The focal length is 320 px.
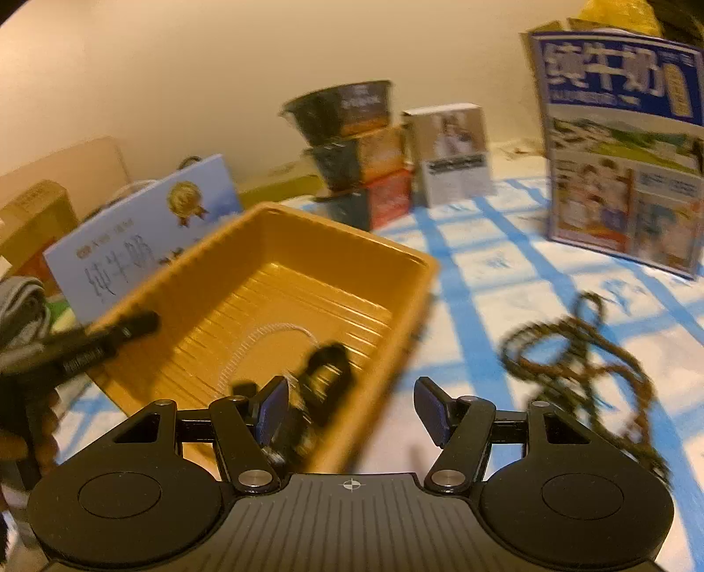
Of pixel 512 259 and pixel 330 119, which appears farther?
pixel 330 119

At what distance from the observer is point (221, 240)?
12.12 inches

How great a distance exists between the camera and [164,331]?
0.262 meters

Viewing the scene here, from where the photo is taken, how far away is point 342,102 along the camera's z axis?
447mm

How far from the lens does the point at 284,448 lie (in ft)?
0.606

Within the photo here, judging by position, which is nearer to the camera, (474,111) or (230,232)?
(230,232)

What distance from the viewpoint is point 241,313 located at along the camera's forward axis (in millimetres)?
321

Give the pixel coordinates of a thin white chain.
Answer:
[277, 326]

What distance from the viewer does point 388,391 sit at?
0.828ft

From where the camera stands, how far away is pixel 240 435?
72 mm

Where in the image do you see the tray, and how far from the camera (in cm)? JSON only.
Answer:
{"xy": [273, 247], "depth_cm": 37.0}

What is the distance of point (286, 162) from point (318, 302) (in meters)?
0.977

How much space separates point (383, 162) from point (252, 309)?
1.179 feet

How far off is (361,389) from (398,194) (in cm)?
45.4

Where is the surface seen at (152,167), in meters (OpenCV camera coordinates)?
(-0.863, -0.590, 1.151)

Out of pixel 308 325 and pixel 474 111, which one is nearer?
pixel 308 325

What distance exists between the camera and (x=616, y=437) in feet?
0.493

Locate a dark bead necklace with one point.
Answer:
(585,352)

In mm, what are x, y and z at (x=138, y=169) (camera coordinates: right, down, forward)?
(-944, -595, 1152)
